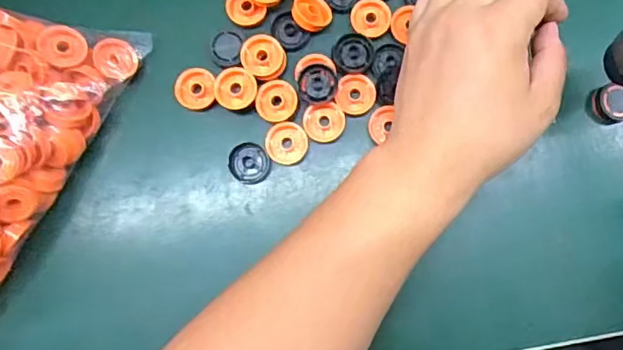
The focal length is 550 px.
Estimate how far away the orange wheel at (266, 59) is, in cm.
34.3
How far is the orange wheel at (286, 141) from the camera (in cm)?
34.6
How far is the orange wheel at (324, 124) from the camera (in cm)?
34.9
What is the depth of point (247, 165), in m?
0.343
